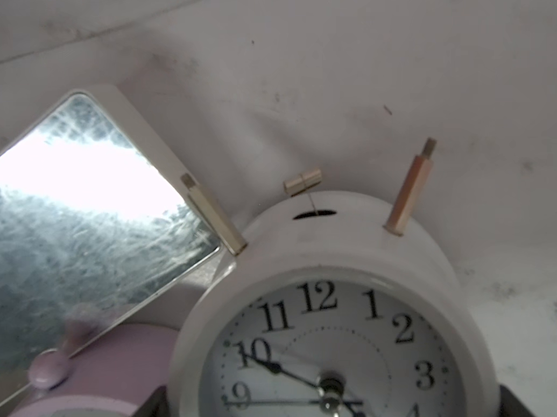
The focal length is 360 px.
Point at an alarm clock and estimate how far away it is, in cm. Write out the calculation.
Position in the image: (335, 382)
Edges: (168, 367), (492, 363)
Apparent span = √((492 − 168)² + (367 − 363)²) = 324 px
True span ≈ 7.1 cm
Depth = focal length × true span / apparent span = 360 × 7.1 / 324 = 7.9 cm
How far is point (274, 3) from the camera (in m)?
0.115
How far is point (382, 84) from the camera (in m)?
0.122
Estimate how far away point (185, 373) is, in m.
0.080
